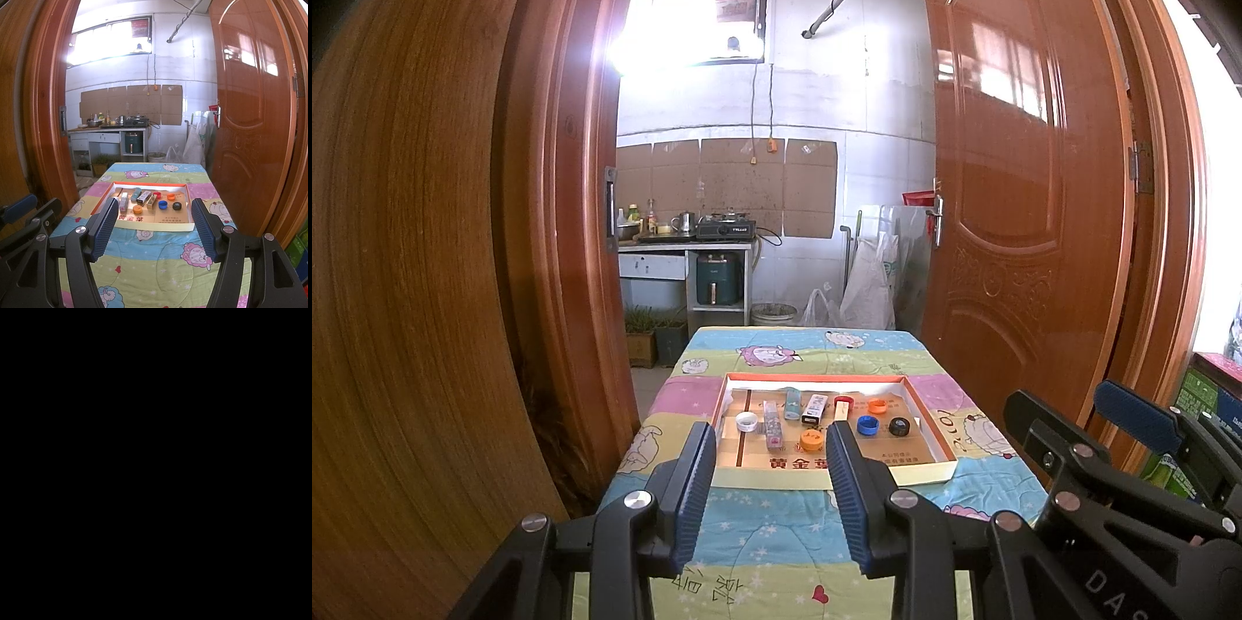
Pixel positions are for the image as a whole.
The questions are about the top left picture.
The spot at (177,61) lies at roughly 7 ft from the camera.
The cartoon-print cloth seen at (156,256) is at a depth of 1 ft.
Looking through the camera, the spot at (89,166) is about 7 ft away.
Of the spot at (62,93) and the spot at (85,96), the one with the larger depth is the spot at (85,96).
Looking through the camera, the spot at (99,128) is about 6 ft away.
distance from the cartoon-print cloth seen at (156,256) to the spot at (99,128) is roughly 6 ft
